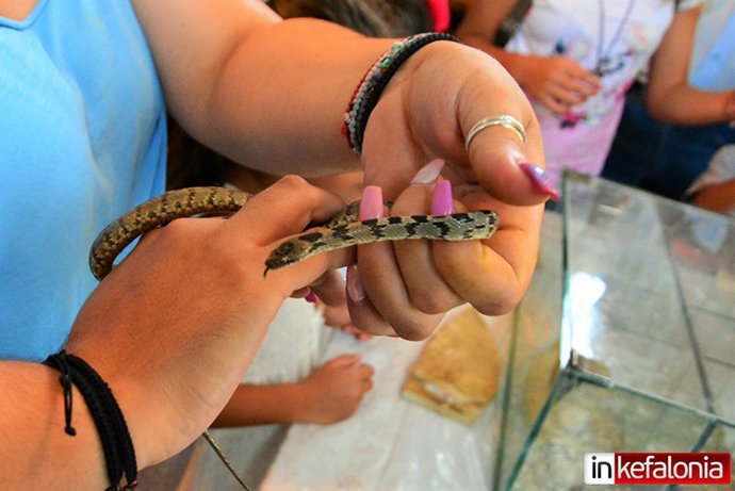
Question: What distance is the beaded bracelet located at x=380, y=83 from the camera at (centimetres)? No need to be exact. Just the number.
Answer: 39

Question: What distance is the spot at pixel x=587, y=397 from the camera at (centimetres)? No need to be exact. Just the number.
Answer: 48

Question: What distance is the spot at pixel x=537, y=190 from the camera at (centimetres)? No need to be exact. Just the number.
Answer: 31

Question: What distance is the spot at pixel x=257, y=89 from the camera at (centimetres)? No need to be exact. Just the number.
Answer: 42

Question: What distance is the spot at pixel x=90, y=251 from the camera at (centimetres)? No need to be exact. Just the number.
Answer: 38

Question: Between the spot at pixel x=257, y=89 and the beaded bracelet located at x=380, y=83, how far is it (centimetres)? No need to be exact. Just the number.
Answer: 7

